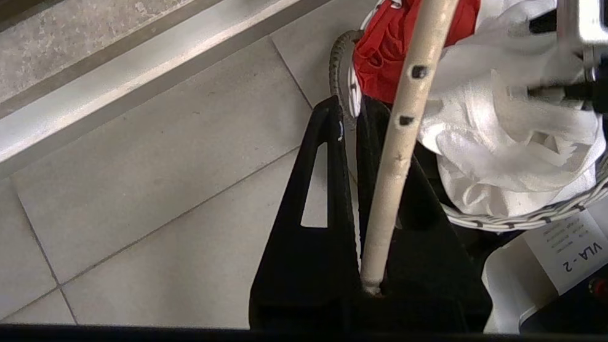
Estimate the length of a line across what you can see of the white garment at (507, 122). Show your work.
Actual span ≈ 21.5 cm
Opposite edges: (477, 24), (535, 209)
Apparent span = √((535 − 477)² + (209 − 24)²) = 194 px
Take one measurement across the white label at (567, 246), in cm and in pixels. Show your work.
Actual span ≈ 9.7 cm
Opposite edges: (541, 264), (598, 227)
Apparent span = √((598 − 541)² + (264 − 227)²) = 68 px
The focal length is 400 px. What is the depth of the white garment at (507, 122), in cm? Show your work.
Depth = focal length × actual span ÷ apparent span = 400 × 21.5 ÷ 194 = 44.3 cm
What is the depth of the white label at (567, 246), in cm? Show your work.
Depth = focal length × actual span ÷ apparent span = 400 × 9.7 ÷ 68 = 57.1 cm
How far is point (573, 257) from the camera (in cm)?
54.8
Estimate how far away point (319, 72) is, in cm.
84.2
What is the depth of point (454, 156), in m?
0.426
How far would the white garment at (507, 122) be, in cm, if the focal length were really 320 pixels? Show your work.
Depth = focal length × actual span ÷ apparent span = 320 × 21.5 ÷ 194 = 35.5 cm
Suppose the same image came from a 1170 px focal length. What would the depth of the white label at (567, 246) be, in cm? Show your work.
Depth = focal length × actual span ÷ apparent span = 1170 × 9.7 ÷ 68 = 166.9 cm
